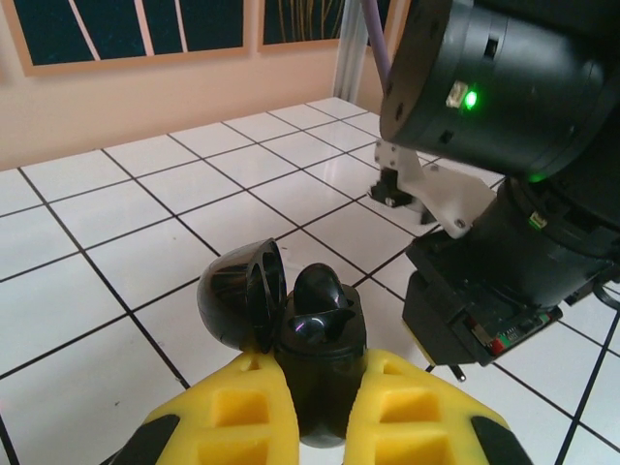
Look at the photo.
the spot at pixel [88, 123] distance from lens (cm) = 51.4
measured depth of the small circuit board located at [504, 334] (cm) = 17.6
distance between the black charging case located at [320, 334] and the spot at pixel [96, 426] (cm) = 23.3
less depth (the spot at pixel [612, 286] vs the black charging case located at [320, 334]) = black charging case located at [320, 334]
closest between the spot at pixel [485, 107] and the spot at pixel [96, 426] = spot at pixel [485, 107]
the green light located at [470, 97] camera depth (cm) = 11.4
